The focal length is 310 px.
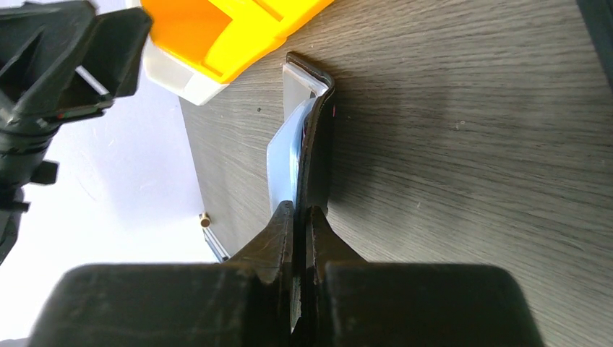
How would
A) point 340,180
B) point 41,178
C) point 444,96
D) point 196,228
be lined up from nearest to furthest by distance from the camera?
1. point 444,96
2. point 340,180
3. point 41,178
4. point 196,228

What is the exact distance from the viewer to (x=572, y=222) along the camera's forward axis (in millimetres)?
102

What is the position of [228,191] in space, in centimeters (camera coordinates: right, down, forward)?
(-12.5, 2.7, 49.0)

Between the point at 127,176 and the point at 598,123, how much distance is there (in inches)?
30.56

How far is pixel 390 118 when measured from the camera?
15.9cm

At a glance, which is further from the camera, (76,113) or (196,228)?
(196,228)

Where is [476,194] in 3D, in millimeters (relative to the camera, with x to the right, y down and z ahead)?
(70, 8, 130)

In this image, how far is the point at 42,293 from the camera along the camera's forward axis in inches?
26.18

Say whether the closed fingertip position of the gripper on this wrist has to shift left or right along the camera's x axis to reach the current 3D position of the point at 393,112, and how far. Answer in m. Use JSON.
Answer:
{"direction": "right", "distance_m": 0.046}

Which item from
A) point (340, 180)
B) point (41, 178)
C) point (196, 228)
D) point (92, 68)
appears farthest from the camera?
point (196, 228)

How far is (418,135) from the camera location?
147 millimetres

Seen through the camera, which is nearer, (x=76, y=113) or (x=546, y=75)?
(x=546, y=75)

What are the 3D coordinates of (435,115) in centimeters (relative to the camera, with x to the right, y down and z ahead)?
(5.6, -2.6, 13.7)

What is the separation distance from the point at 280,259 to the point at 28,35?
0.740 feet

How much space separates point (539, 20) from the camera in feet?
0.313

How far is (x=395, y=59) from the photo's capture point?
0.481ft

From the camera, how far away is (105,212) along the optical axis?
2.262 ft

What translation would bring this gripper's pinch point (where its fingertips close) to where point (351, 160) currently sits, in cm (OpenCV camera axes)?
(3.0, -2.6, 4.8)

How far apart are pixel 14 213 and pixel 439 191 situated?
0.356 metres

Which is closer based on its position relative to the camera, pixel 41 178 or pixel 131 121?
pixel 41 178

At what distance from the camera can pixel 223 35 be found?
207 mm

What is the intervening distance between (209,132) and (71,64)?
30.8 centimetres

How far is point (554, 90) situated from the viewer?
9.7 centimetres

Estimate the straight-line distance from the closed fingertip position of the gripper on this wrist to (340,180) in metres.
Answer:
0.071

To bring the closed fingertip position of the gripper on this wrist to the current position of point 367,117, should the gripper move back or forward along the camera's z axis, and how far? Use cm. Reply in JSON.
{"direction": "forward", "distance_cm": 2.5}

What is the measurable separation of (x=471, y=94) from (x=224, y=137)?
1.177 ft
